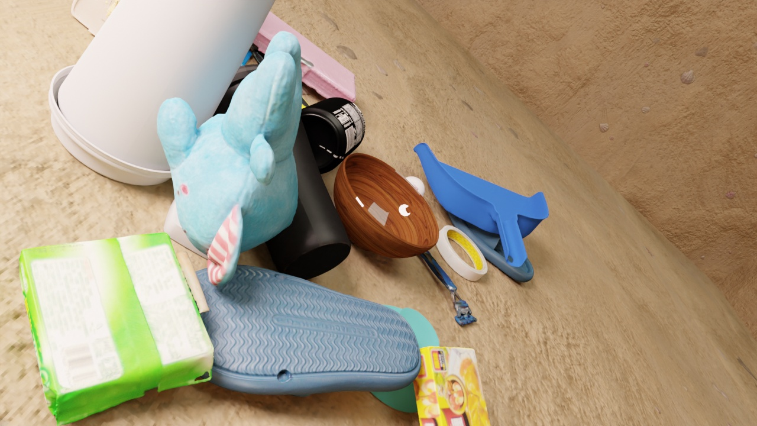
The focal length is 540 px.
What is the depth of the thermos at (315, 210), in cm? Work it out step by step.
Edge pixels: (238, 69), (320, 275)
Physical span parallel to the image plane ~ 22.5 cm
Span in pixels = sqrt((320 - 238)**2 + (275 - 69)**2) = 222 px
Depth = focal length * physical span / span in pixels = 540 * 22.5 / 222 = 54.7 cm
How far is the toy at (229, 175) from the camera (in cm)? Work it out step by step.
Edge pixels: (286, 32), (216, 285)
Physical span parallel to the image plane ~ 19.6 cm
Span in pixels = sqrt((286 - 216)**2 + (285 - 32)**2) = 263 px
Depth = focal length * physical span / span in pixels = 540 * 19.6 / 263 = 40.2 cm
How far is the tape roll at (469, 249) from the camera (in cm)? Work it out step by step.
Edge pixels: (439, 230), (481, 277)
Physical span parallel to the image plane ~ 9.6 cm
Span in pixels = sqrt((481 - 439)**2 + (277 - 230)**2) = 63 px
Depth = focal length * physical span / span in pixels = 540 * 9.6 / 63 = 82.3 cm
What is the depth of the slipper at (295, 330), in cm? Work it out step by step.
Edge pixels: (206, 330), (413, 331)
Physical span parallel to the image plane ~ 16.5 cm
Span in pixels = sqrt((413 - 206)**2 + (331 - 330)**2) = 207 px
Depth = focal length * physical span / span in pixels = 540 * 16.5 / 207 = 43.0 cm
